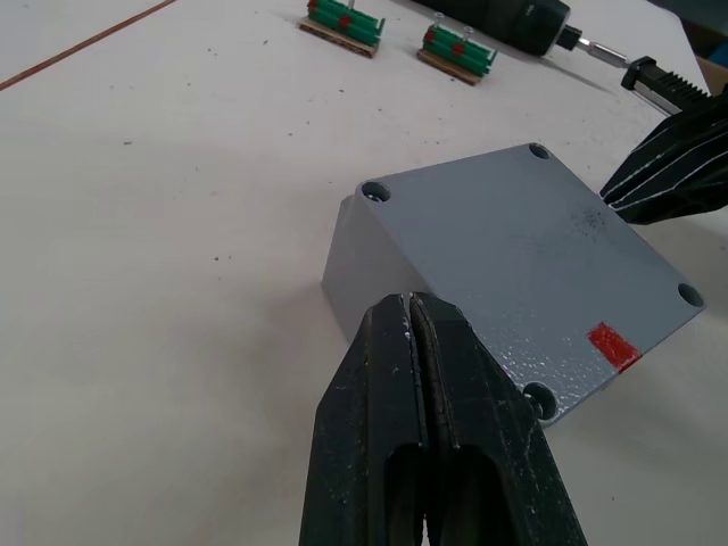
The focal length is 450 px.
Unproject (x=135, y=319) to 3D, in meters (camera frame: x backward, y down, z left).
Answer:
(-0.133, 0.015, 0.068)

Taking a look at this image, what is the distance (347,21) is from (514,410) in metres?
0.265

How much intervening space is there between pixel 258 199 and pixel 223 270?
0.037 metres

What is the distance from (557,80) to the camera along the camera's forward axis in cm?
32.6

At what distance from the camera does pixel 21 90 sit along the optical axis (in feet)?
0.581

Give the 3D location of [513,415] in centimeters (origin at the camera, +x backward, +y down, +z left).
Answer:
(-6.2, 2.0, -2.1)

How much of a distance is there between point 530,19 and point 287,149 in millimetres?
233

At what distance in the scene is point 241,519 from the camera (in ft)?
0.360

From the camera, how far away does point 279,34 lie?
258 mm

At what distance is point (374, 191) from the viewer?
122 mm

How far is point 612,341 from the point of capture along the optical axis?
10.7cm

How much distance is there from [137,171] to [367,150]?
100 millimetres

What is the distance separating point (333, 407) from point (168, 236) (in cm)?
11.2

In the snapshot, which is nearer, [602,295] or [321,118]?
[602,295]

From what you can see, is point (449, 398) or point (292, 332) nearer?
point (449, 398)

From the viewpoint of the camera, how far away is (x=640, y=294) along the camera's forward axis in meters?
0.120

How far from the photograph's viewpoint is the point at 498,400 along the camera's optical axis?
0.209ft

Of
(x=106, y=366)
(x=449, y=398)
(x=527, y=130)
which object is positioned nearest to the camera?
(x=449, y=398)

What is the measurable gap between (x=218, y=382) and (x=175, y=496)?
0.031 metres

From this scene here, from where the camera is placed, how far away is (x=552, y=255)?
12.1cm

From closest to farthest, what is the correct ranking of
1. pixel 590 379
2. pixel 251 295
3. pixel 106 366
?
pixel 590 379 < pixel 106 366 < pixel 251 295

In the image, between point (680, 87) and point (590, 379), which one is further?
point (680, 87)

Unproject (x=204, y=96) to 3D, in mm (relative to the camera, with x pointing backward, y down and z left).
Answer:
(-205, -80, 74)
